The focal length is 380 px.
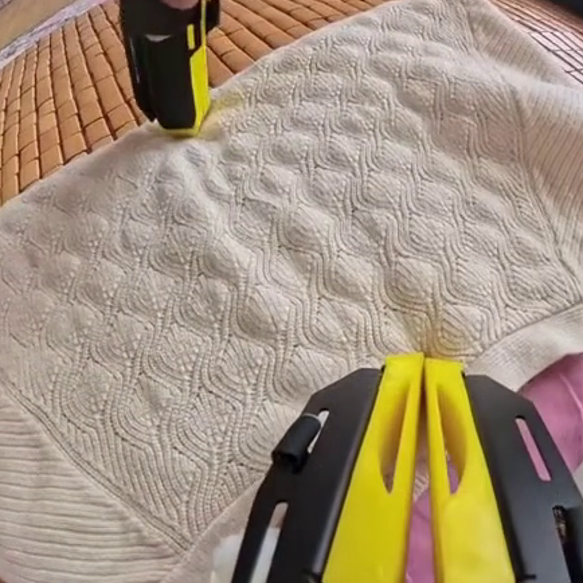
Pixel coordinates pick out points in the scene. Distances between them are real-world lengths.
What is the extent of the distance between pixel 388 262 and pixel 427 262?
0.061ft

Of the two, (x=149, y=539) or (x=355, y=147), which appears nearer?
(x=149, y=539)

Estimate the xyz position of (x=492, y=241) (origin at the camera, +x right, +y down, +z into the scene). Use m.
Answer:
(0.100, -0.029, 0.176)

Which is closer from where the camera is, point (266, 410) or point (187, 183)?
point (266, 410)

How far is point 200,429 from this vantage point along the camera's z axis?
0.16m

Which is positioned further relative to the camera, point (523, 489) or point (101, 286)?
point (101, 286)

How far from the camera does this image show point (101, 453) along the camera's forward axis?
16.1 centimetres

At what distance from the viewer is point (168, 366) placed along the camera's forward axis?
17.4 centimetres

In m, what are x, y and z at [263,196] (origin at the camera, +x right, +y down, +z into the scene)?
(-0.016, -0.050, 0.208)

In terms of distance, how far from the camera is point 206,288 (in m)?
0.19

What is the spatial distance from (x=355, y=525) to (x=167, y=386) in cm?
12.5

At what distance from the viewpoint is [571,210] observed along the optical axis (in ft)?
0.58

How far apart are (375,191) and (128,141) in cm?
18.0

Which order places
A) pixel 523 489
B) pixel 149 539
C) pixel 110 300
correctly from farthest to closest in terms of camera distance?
pixel 110 300, pixel 149 539, pixel 523 489

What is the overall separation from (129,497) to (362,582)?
0.435 ft

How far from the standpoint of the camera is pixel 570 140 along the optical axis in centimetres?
18.2

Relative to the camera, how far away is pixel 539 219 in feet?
0.59

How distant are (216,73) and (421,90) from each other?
18.0 centimetres

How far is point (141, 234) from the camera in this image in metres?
0.21

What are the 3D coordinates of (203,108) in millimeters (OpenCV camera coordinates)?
(-63, -116, 239)

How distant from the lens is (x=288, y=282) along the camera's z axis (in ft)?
0.60

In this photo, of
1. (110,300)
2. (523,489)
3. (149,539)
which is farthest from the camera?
(110,300)

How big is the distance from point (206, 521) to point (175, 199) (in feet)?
0.53
